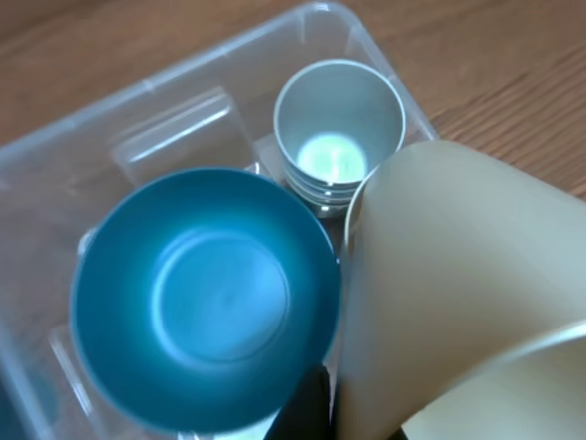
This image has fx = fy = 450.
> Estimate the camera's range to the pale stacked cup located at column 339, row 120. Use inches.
12.1 inches
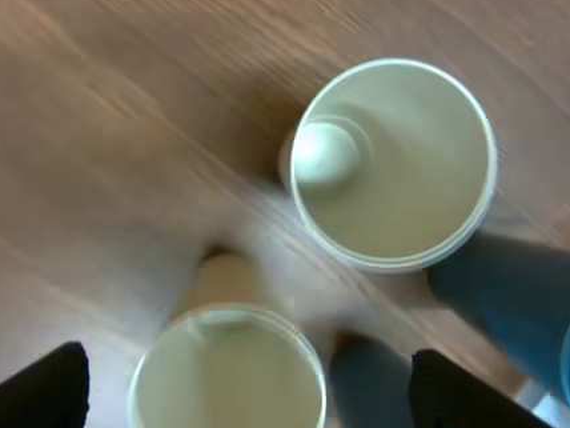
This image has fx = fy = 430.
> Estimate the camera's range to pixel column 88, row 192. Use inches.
13.4 inches
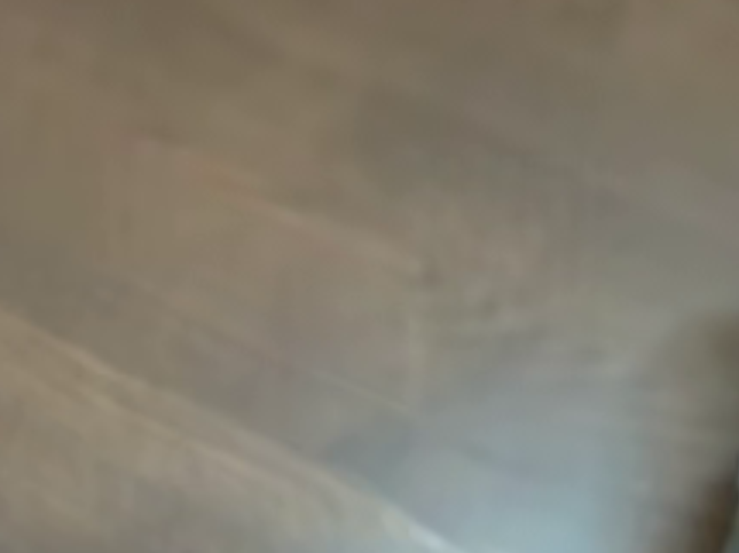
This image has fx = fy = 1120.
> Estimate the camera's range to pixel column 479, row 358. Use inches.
22.4 inches
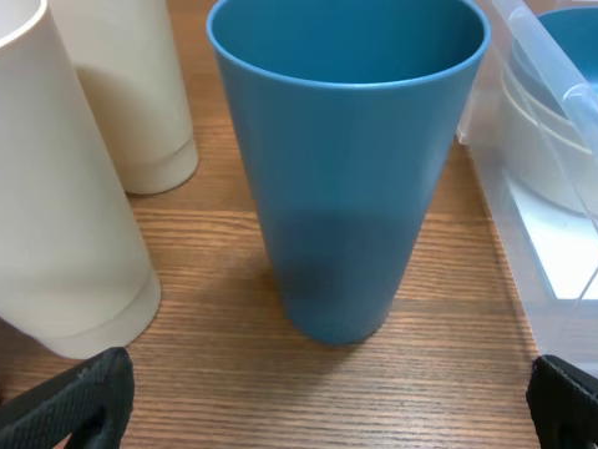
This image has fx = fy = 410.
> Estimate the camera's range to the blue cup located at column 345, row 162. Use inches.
4.8 inches
